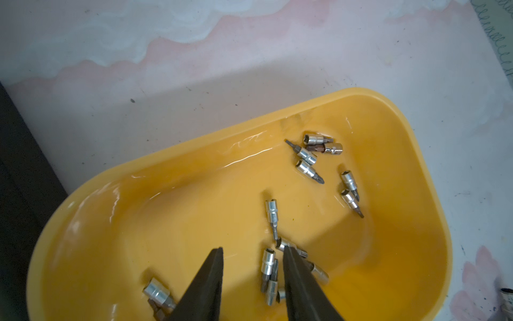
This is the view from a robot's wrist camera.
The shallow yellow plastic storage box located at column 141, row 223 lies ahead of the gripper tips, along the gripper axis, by 4.1 cm.
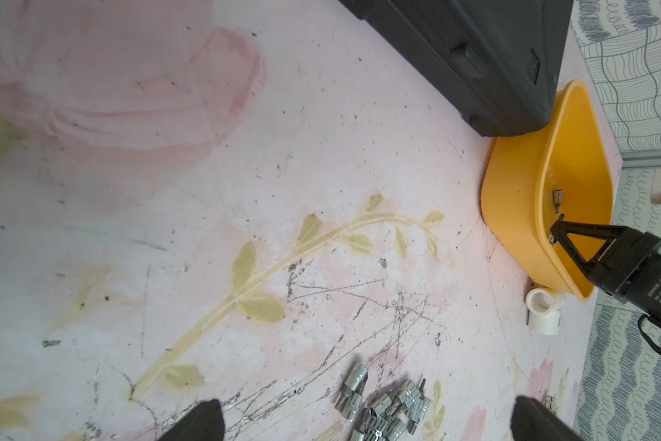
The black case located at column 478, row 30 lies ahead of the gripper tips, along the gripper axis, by 16.2 cm.
